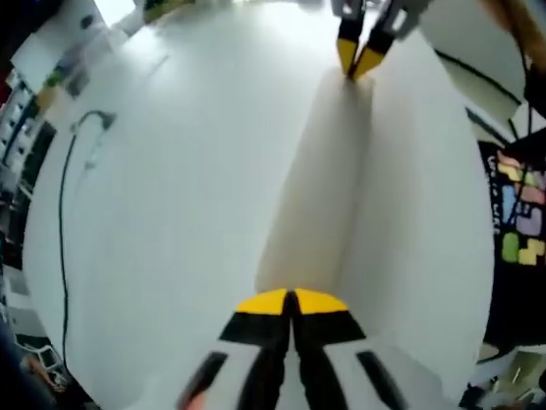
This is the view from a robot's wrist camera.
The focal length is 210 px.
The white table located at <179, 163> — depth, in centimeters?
Roughly 21 centimeters from the viewpoint.
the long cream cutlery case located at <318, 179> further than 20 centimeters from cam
no
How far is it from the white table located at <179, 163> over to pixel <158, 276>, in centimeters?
roughly 12 centimeters
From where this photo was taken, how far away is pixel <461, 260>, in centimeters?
Its depth is about 12 centimeters.
